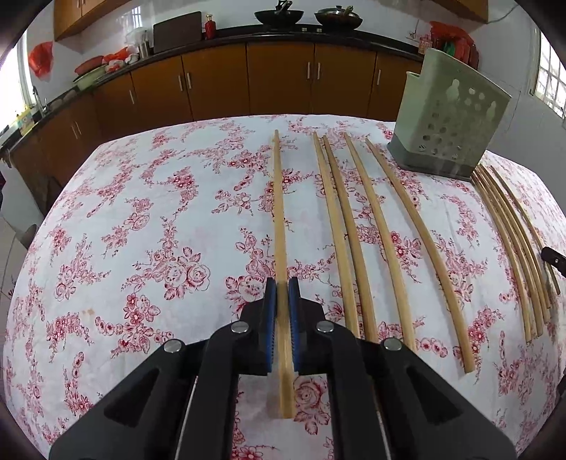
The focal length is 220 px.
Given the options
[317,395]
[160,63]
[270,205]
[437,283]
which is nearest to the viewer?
[317,395]

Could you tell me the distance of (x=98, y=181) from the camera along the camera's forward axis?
0.673 ft

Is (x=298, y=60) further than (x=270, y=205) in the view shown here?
Yes

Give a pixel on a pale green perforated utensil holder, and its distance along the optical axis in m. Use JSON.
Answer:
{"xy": [449, 117], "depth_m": 0.152}

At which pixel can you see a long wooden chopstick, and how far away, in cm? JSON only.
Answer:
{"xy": [279, 219], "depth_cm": 16.0}

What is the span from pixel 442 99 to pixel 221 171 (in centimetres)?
23.2

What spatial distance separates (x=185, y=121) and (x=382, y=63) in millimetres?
1297

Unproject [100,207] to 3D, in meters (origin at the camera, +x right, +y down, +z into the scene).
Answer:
(-0.196, -0.024, 0.175)

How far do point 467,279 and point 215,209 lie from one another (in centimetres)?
21.6

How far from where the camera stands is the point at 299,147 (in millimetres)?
227

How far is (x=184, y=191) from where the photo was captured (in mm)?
185

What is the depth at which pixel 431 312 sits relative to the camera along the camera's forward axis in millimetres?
114

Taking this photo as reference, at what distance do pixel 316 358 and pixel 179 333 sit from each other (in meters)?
0.086

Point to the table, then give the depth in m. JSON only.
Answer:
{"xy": [123, 219], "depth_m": 0.164}

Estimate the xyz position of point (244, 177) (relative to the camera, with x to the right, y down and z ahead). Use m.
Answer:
(-0.035, -0.048, 0.195)

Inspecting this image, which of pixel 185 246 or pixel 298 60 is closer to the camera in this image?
pixel 185 246

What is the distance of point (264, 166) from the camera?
0.206m

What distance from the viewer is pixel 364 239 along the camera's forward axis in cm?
15.3

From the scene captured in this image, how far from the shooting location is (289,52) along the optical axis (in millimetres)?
909

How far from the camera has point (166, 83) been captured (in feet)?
3.152
